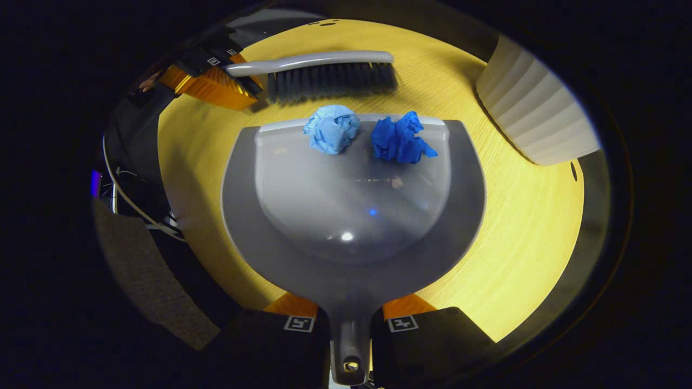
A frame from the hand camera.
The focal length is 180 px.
Give me the range from the camera to pixel x=449, y=228.
1: 22.8 cm 2: 10.7 cm
2: 10.7 cm
Tell me how far into the scene pixel x=239, y=273 sits, measured from the camera.
1: 12.9 cm 2: 27.5 cm 3: 18.9 cm
1: 12.9 cm
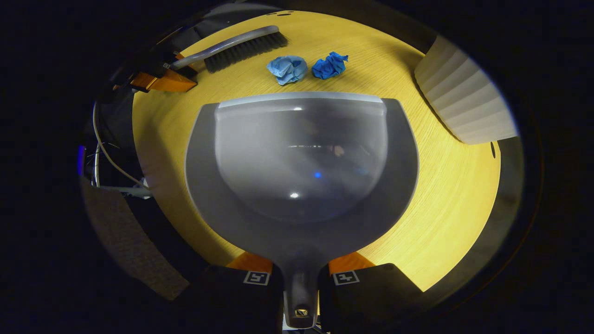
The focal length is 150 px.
Give me the range from the camera to pixel x=406, y=119.
1: 6.8 cm 2: 10.2 cm
2: 10.2 cm
Tell me how far into the scene pixel x=380, y=101 sits, measured from the camera.
1: 11.3 cm 2: 5.4 cm 3: 1.2 cm 4: 2.6 cm
1: 11.3 cm
